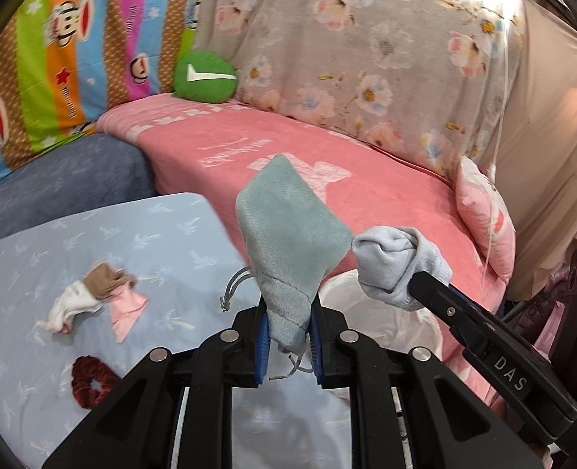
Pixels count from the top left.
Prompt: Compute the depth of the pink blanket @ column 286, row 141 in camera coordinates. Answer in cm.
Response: I'd estimate 76.4 centimetres.

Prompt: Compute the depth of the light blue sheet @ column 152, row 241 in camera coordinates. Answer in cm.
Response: I'd estimate 37.4 centimetres.

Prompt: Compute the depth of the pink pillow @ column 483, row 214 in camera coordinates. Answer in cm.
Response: I'd estimate 52.3 centimetres.

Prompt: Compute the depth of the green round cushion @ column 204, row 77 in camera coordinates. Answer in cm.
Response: I'd estimate 95.1 centimetres.

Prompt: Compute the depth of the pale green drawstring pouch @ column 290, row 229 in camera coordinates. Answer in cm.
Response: I'd estimate 10.6 centimetres.

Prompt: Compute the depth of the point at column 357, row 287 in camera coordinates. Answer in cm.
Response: I'd estimate 42.5 centimetres.

